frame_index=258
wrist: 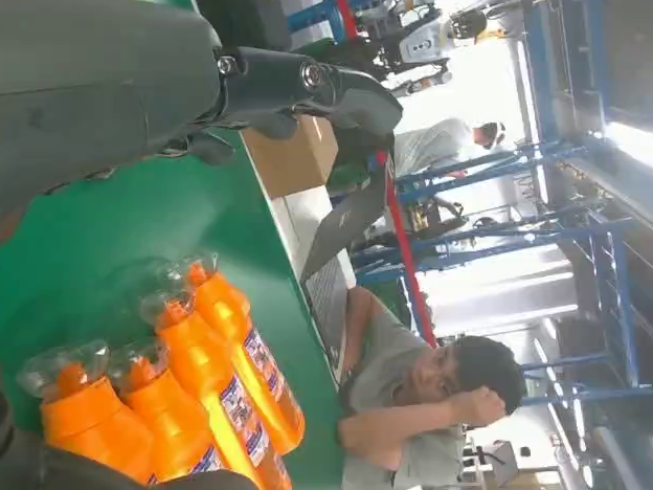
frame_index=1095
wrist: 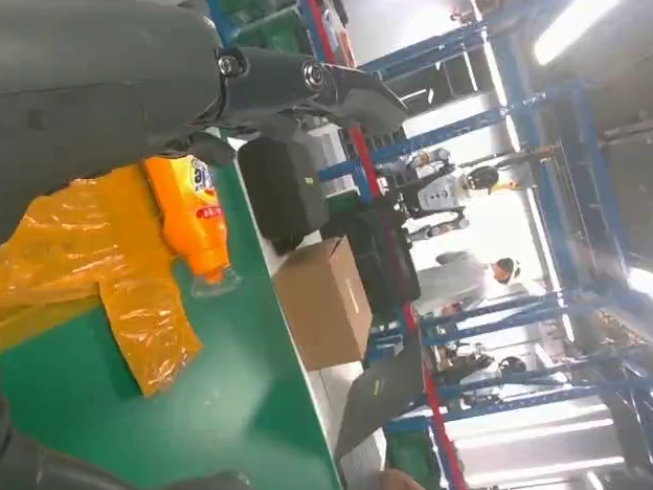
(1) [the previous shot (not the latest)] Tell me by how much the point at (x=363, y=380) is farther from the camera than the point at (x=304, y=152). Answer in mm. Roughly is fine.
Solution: 163 mm
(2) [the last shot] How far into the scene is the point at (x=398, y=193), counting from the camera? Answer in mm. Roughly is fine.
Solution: 2640 mm
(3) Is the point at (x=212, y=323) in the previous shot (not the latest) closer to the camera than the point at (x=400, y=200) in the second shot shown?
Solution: Yes
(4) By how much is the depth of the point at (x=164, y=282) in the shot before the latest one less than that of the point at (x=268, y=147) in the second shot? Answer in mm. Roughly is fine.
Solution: 371 mm
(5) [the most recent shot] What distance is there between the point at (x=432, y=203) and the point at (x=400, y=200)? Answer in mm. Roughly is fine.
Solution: 189 mm
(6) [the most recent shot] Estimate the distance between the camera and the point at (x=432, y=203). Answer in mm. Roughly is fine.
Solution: 2598 mm
